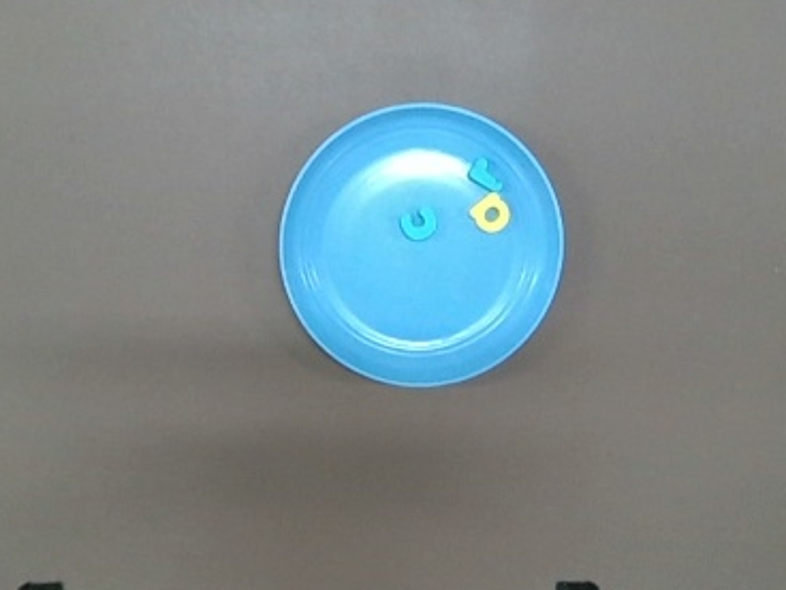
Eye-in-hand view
Operator: Hey, how wide's the blue plate at <423, 223> in cm? Just the number.
Robot: 19.7
